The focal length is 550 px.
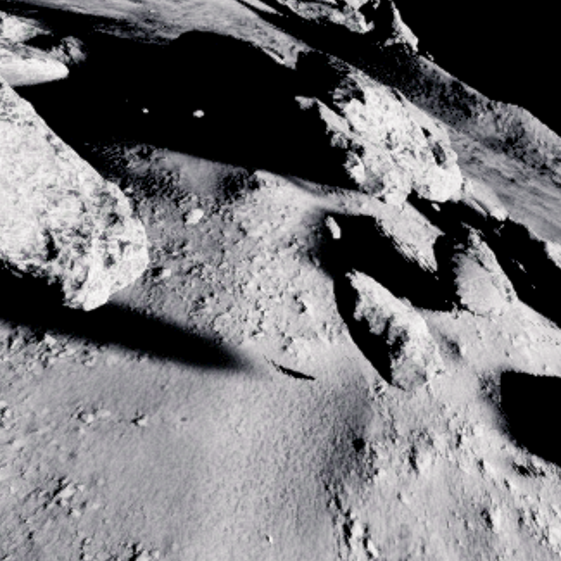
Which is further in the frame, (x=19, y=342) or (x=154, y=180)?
(x=154, y=180)

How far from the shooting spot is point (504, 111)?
31303 mm

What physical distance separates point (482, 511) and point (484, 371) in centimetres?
119

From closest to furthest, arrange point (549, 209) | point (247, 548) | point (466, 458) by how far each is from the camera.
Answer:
point (247, 548), point (466, 458), point (549, 209)

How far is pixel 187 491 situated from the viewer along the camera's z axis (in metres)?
2.17

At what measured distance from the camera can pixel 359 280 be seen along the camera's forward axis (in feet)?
8.42

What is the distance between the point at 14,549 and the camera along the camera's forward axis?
1.89 m

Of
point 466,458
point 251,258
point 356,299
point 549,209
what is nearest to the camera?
point 356,299

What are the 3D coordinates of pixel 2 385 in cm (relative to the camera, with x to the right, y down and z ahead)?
(-109, 42, 239)

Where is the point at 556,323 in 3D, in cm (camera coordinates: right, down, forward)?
(269, 42, 507)

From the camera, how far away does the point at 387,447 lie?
8.87 ft

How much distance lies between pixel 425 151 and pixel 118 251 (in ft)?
12.9

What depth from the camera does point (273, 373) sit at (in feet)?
9.23

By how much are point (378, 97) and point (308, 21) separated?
1665 inches

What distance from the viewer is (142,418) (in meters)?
2.40

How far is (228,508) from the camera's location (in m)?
2.14

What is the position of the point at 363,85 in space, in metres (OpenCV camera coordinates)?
(0.66, -1.52, 4.21)

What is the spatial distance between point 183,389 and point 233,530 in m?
0.70

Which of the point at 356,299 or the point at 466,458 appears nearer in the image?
the point at 356,299

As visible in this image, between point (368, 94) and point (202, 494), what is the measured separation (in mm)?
3170

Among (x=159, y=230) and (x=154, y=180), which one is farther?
(x=154, y=180)

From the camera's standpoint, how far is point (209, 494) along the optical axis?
2171 millimetres

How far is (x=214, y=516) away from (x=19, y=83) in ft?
9.62
